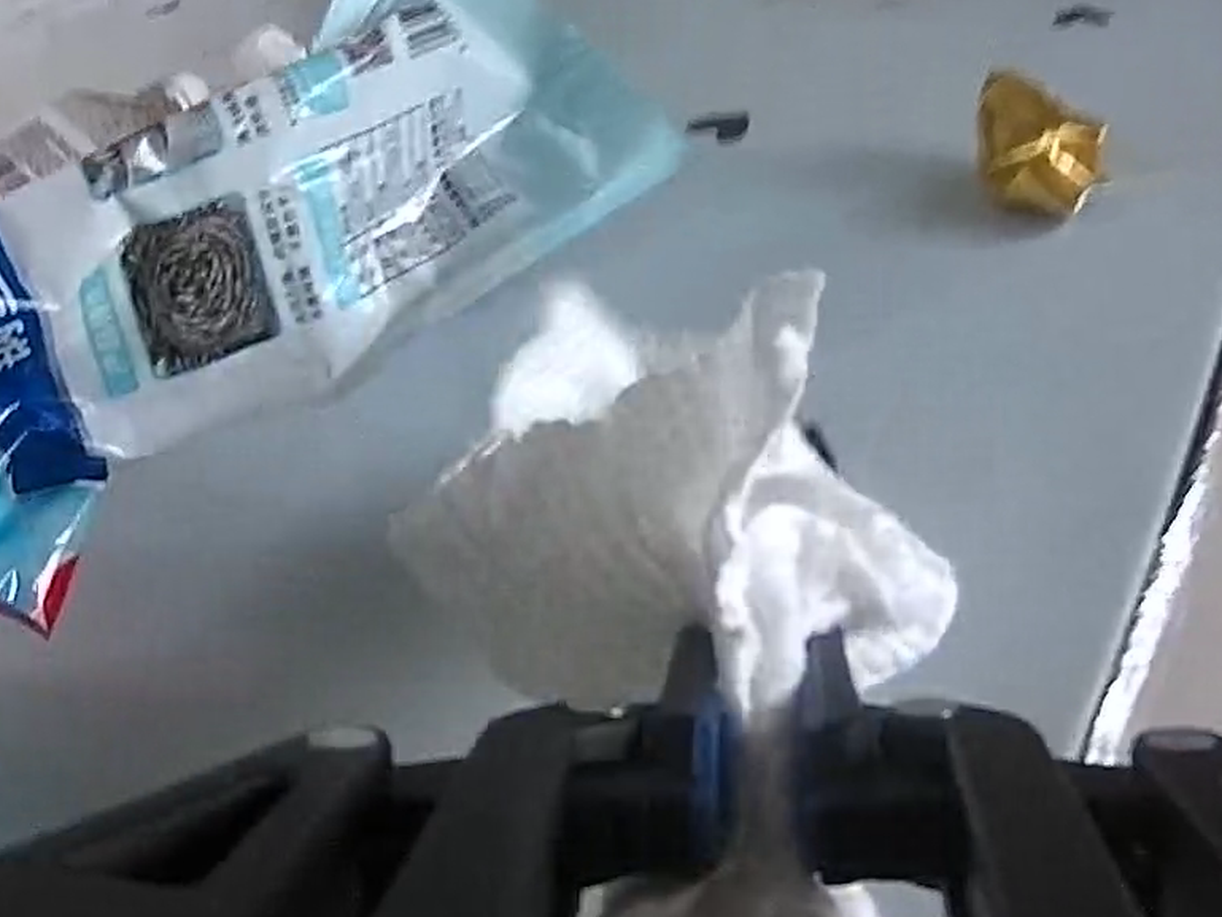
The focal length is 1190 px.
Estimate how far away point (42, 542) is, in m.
0.21
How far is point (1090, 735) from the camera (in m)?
0.21
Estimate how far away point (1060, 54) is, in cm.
48.3
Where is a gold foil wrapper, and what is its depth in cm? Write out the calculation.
Position in the image: (1038, 164)
Opposite edges: (975, 143), (1105, 148)
Size in the image = √((1105 - 975)² + (148 - 143)²) = 130 px
Actual size ≈ 4.3 cm
Distance = focal length · actual size / size in the image = 1190 · 4.3 / 130 = 39.4 cm
